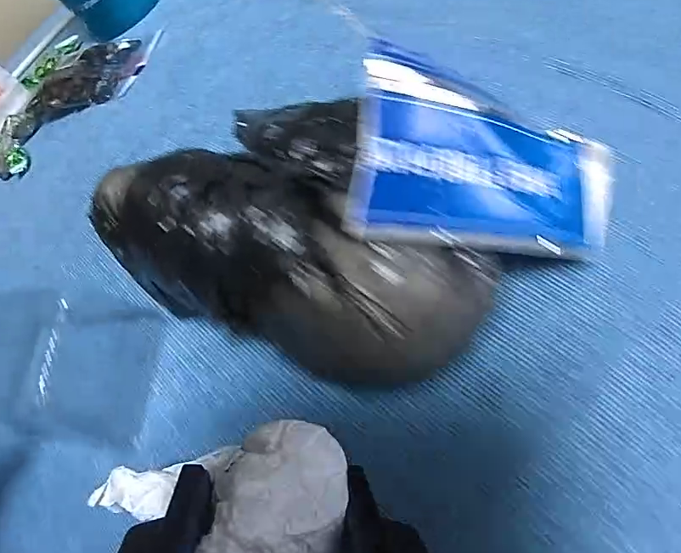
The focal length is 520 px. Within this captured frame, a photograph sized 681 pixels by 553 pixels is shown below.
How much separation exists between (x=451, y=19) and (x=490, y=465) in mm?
174

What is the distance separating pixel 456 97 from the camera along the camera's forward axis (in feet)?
0.39

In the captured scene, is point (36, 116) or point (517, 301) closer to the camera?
point (517, 301)

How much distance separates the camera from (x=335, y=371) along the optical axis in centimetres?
12.0

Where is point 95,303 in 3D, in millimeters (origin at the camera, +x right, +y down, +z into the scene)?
(-98, 9, 194)

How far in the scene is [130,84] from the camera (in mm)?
276

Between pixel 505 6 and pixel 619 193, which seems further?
pixel 505 6

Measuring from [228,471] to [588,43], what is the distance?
0.19 metres

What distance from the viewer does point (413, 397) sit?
0.426 feet

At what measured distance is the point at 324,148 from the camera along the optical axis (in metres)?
0.12

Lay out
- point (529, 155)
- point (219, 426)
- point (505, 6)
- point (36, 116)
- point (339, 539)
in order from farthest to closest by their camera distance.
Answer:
point (36, 116) → point (505, 6) → point (219, 426) → point (529, 155) → point (339, 539)

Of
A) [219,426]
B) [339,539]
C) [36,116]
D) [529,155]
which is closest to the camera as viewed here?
[339,539]

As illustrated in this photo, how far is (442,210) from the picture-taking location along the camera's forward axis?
0.11m

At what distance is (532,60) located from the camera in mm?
172

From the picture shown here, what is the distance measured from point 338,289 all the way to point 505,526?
6.7 cm

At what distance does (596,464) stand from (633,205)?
0.07 meters

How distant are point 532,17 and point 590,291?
0.405 feet

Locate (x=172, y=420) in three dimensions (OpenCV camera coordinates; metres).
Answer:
(-0.052, 0.045, 0.153)

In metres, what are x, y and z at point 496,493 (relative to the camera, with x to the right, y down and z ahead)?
(0.038, 0.049, 0.111)

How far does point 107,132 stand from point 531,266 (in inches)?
9.00

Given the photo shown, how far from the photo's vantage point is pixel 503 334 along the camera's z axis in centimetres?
13.0

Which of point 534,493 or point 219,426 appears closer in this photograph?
point 534,493

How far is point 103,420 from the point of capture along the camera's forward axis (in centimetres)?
16.4
